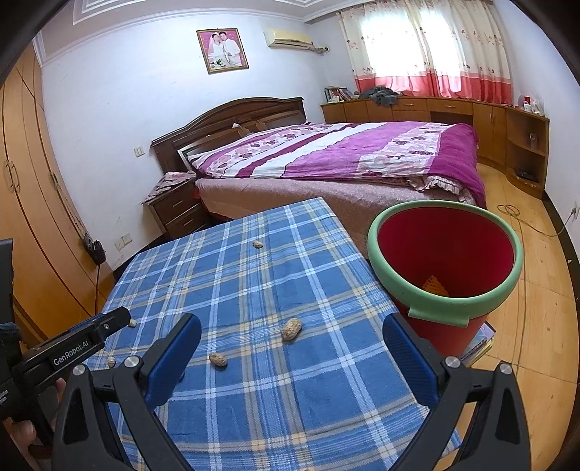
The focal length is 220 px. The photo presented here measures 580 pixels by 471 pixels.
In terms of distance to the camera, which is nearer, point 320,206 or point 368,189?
point 320,206

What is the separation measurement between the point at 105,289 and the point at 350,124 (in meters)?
2.81

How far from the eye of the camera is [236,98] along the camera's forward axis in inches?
80.53

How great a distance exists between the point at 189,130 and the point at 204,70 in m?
0.77

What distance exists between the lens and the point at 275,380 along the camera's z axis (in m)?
0.20

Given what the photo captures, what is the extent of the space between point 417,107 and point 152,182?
3.17m

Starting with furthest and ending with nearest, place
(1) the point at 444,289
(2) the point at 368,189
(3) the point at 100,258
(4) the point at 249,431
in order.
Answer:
1. (3) the point at 100,258
2. (2) the point at 368,189
3. (1) the point at 444,289
4. (4) the point at 249,431

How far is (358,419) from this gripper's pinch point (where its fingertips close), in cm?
12.8

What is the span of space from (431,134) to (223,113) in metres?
1.99

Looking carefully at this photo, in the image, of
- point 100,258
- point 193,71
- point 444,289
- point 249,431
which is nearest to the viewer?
point 249,431

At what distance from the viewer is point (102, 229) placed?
145.6 centimetres

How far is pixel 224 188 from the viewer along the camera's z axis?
141.6 centimetres

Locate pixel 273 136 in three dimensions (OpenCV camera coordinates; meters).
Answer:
(-0.179, -1.181, 2.062)

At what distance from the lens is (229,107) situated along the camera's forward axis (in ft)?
6.50

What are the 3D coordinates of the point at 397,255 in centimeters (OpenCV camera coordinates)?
(20.2, 0.8, 38.9)

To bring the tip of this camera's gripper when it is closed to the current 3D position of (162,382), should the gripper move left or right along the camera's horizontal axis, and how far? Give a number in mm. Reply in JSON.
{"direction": "left", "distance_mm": 51}

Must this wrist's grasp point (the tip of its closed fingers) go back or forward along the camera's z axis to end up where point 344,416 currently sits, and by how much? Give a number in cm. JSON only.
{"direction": "forward", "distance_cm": 2.6}

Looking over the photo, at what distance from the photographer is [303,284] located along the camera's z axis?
0.31 m

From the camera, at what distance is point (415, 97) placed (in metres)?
2.00

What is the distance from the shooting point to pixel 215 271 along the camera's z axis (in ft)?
1.29

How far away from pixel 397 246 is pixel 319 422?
32.5 cm

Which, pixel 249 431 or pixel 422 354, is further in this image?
pixel 249 431

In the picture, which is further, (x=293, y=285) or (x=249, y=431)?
(x=293, y=285)

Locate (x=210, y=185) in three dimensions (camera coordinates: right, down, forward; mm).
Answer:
(-608, -503, 1561)

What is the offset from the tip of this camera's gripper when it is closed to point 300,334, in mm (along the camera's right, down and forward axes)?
(10, 59, 116)

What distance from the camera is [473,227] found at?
11.85 inches

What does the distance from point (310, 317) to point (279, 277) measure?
93mm
